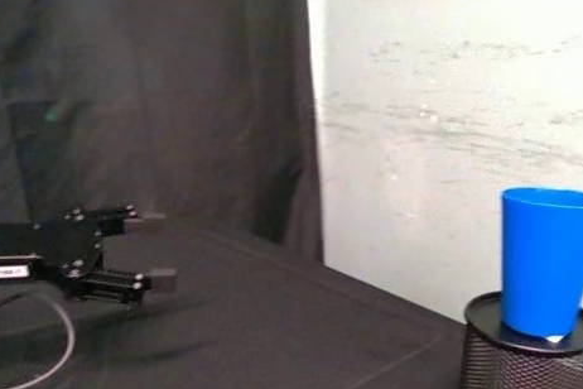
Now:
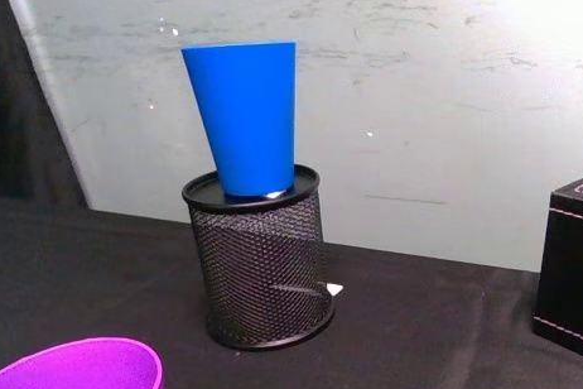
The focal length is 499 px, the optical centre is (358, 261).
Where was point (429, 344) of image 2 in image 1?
out of view
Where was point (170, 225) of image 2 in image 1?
[408, 306]
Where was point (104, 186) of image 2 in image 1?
[337, 237]
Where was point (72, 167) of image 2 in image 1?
[313, 215]
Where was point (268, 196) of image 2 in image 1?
[548, 339]
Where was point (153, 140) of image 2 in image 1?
[388, 207]
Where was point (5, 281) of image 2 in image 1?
[274, 329]
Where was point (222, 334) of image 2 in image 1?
out of view
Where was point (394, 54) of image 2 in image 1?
out of view
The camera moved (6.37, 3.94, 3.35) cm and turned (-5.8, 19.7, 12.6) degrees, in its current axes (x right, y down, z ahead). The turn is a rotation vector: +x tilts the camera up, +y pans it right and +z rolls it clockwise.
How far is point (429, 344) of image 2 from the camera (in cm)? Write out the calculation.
Match in image 1: out of view, so can't triangulate
Depth by eye ≈ 31.4 cm
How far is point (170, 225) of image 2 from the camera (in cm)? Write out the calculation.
Match in image 1: (408, 306)
Lens distortion: small
Corrected for the turn = (408, 306) rotated by (5.8, -19.7, -12.6) degrees = (238, 263)
Shift in x = 238 - 170 = 68 px
Pixels from centre = 238 - 358 = -120 px
Depth = (focal length * move right - pixels from centre * move ahead) / shift = (499 * 6.37 - (-120) * 3.35) / 68 = (3178.63 - (-402)) / 68 = 3580.63 / 68 = 52.7 cm
